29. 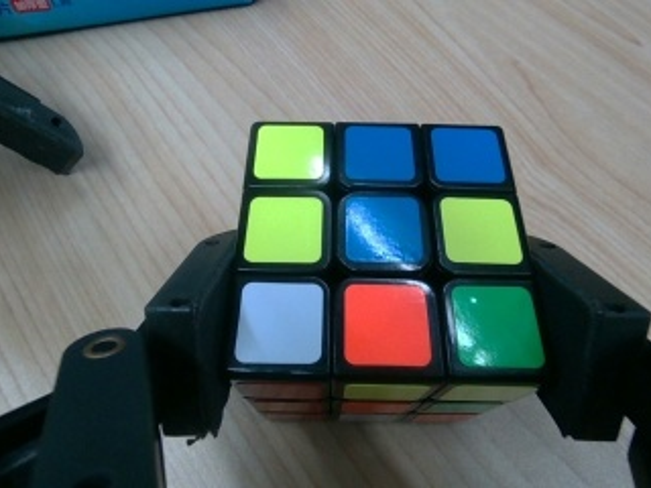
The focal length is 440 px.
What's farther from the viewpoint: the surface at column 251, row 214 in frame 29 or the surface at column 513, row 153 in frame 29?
surface at column 513, row 153 in frame 29
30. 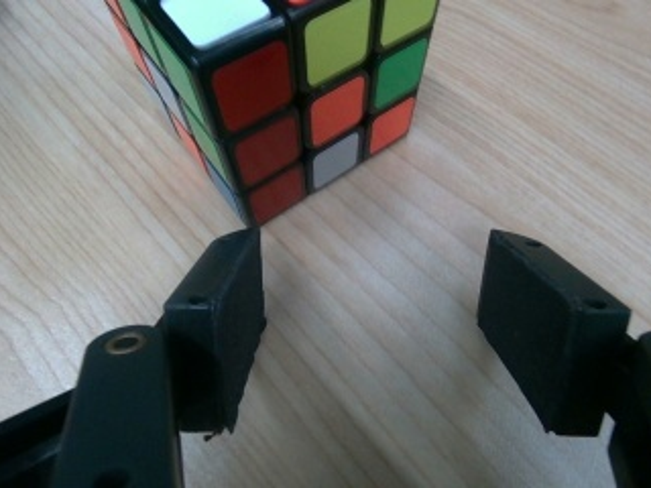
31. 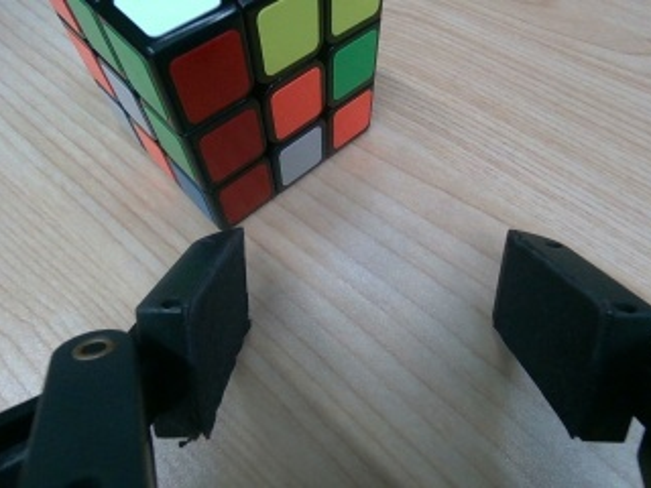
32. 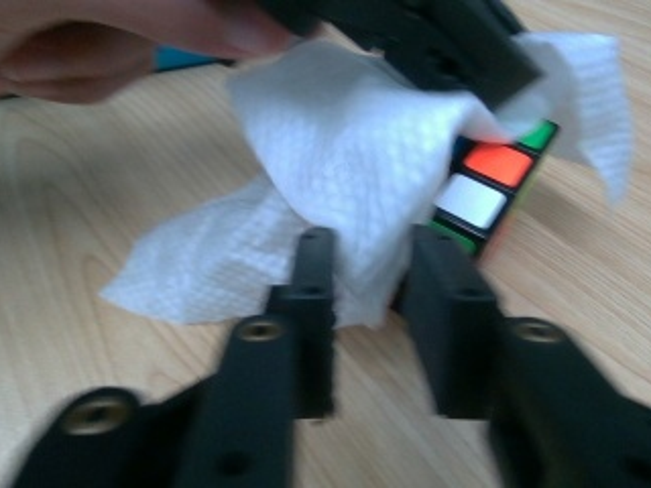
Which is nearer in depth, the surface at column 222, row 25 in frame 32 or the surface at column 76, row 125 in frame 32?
surface at column 222, row 25 in frame 32
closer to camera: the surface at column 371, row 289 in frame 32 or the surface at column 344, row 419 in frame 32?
surface at column 371, row 289 in frame 32
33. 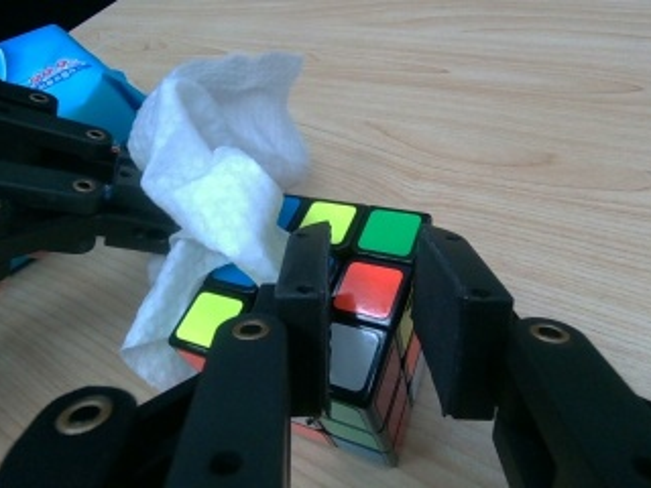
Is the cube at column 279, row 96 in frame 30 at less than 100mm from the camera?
Yes.
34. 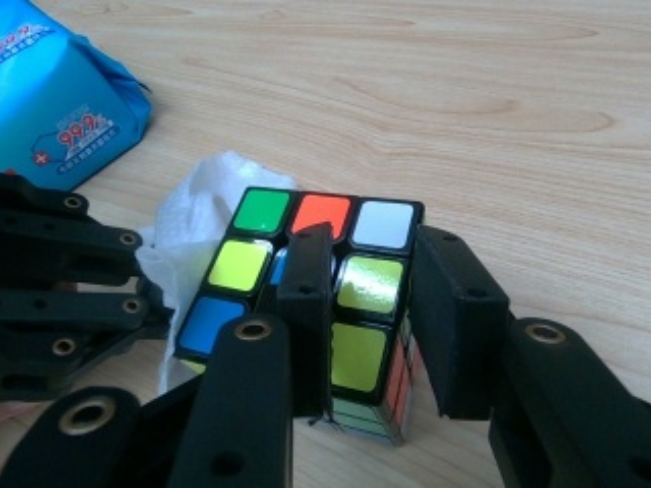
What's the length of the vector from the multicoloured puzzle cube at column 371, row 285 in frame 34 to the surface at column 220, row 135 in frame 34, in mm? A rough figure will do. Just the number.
181
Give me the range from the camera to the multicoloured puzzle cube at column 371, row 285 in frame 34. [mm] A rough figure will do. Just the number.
93
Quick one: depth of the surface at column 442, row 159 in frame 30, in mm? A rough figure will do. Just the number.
128
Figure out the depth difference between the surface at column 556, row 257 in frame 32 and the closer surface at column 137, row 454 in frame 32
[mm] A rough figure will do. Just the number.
117
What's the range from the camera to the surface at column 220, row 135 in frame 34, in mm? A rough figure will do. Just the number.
246
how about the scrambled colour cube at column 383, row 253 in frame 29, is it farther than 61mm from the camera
Yes.
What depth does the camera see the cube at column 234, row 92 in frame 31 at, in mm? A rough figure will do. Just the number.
89
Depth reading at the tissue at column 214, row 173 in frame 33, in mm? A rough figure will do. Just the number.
115
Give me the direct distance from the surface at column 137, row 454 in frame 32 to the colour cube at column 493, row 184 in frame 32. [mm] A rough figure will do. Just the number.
86
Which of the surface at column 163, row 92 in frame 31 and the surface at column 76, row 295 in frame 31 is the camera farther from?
surface at column 76, row 295 in frame 31
